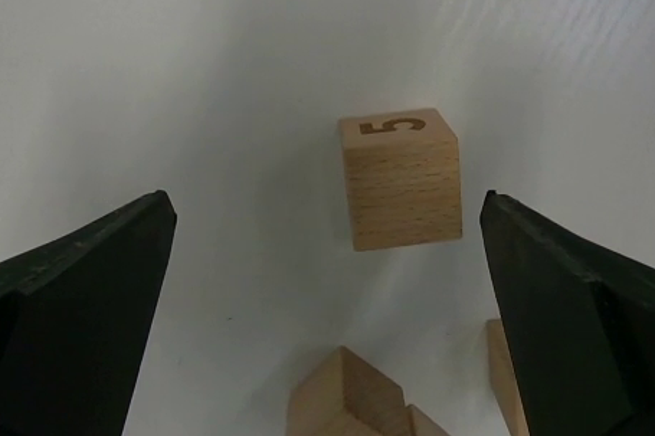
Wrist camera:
Side of the gripper the numbered block at x=399, y=154 is on (as seen in the image): right
For the numbered block at x=399, y=154 versus the tan wood block at x=349, y=428 in the camera frame, the vertical direction is up.
